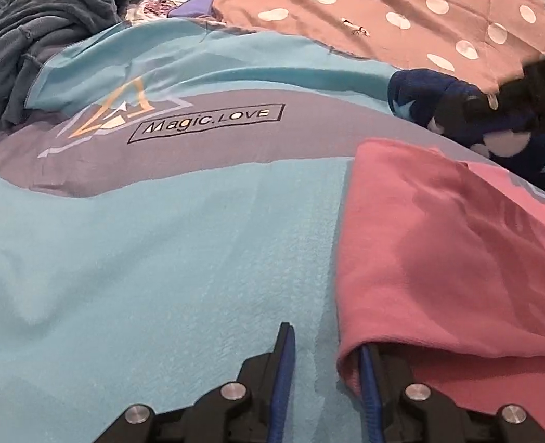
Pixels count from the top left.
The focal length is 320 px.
- State how much farther from the camera the surface at (x=382, y=146) is than the surface at (x=237, y=364). Reply in plain English.
- Estimated 0.061 m.
- State how much farther from the camera the surface at (x=405, y=37) is than the surface at (x=345, y=88). Reply in plain English.
- Estimated 0.189 m.
- State how much farther from the camera the surface at (x=124, y=40) is than the surface at (x=435, y=294). Reply in plain English.
- Estimated 0.331 m.
